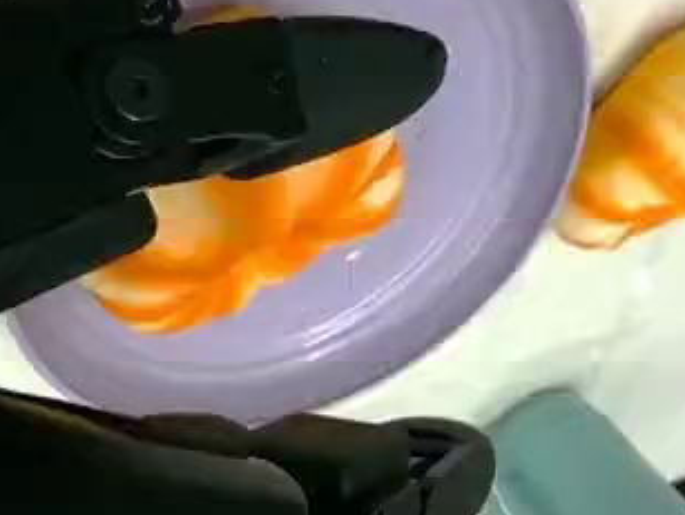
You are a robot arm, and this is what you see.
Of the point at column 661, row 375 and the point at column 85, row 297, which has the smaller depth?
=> point at column 85, row 297
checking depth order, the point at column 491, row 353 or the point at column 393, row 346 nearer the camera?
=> point at column 393, row 346
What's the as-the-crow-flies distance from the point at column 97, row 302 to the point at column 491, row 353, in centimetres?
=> 21.2
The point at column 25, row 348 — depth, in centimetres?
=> 24.2
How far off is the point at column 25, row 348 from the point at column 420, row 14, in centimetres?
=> 15.2
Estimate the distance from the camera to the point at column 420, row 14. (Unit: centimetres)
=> 26.7
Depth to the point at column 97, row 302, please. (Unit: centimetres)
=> 27.2
